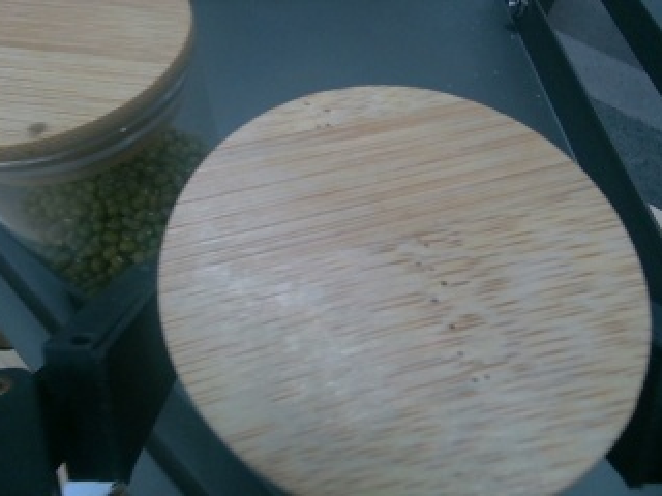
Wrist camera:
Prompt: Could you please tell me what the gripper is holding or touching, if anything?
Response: The gripper's fingers are on either side of an object with a round wooden top, but it isn't clear whether they are touching it.

Prompt: Which one is more distant from the lens: the jar at (406, 300) or point (29, 65)? Tell me briefly.
Response: point (29, 65)

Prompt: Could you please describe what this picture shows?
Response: A close view from above shows a round, light wooden lid between dark gripper fingers, with a clear jar of small green beans or similar items under another wooden lid beside it, on a dark grey surface.

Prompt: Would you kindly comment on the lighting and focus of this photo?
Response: The photo is rather dim and slightly soft or blurry.

